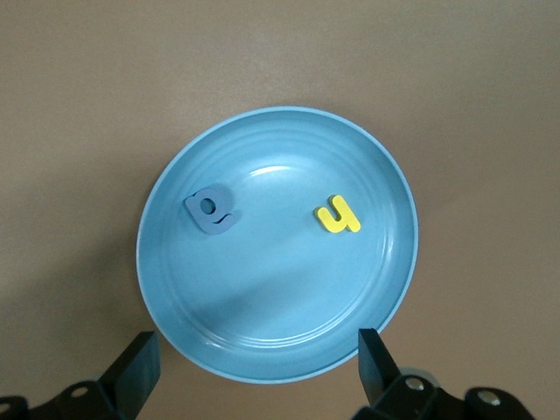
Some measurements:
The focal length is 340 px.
Going 20 centimeters along the direction the fingers point: short of the round blue plate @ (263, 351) still? Return a boolean. -> false
